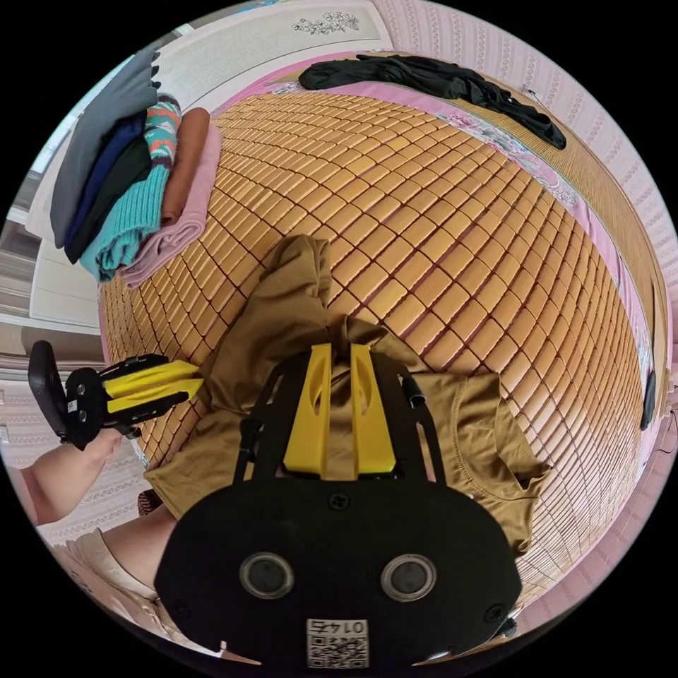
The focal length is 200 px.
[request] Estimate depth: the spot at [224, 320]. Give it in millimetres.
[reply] around 290 millimetres
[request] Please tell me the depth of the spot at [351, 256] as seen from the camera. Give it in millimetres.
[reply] around 260 millimetres
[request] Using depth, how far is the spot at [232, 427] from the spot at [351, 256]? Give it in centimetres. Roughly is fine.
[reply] around 32 centimetres
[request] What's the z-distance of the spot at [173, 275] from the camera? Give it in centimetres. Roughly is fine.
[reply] around 33 centimetres
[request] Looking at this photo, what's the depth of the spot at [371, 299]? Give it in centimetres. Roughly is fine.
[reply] around 25 centimetres
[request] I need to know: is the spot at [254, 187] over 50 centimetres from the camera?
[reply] no
